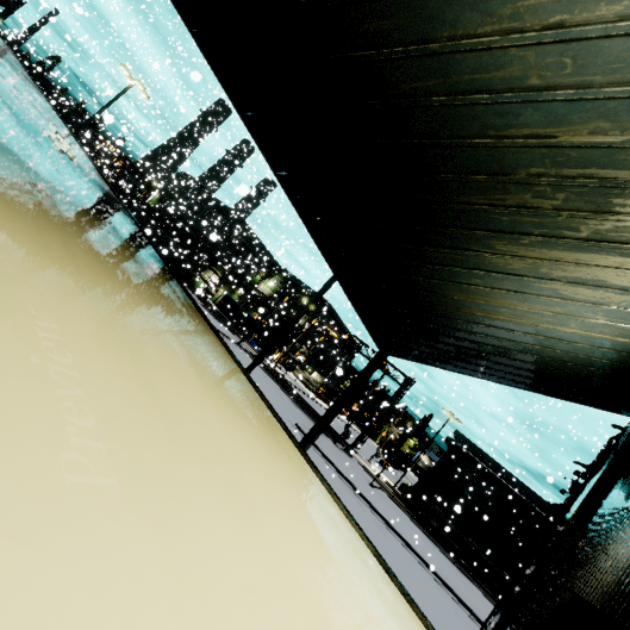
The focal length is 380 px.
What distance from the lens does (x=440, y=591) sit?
18.5m

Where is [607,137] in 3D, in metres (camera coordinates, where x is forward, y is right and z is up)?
(3.15, 2.57, 1.55)

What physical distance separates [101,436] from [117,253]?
1.91 metres

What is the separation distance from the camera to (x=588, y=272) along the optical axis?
473 cm

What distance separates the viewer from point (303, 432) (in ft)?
85.5

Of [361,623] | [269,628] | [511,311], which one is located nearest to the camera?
[269,628]

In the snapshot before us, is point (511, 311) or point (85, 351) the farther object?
point (511, 311)

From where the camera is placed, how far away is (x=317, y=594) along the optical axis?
4.05 ft

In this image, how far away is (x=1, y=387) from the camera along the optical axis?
0.84 meters

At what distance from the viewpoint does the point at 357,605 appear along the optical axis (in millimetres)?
1414

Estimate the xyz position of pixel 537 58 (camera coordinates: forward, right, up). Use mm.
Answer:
(2857, 1753, 2011)

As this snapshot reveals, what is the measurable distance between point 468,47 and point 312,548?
3.65 meters

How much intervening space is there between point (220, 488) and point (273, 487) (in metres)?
0.43

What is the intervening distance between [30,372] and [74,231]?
1482 mm

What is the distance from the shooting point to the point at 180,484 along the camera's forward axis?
1099 millimetres

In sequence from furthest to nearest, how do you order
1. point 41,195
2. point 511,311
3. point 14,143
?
1. point 511,311
2. point 14,143
3. point 41,195

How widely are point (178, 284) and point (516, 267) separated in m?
4.45

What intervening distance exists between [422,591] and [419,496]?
2068 cm

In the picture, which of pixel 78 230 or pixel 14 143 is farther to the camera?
pixel 14 143

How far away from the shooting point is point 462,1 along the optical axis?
2.74 meters

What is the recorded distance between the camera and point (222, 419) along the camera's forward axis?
176 centimetres

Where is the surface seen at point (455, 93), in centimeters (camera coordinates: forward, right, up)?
(338, 129, 202)

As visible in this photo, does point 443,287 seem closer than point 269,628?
No
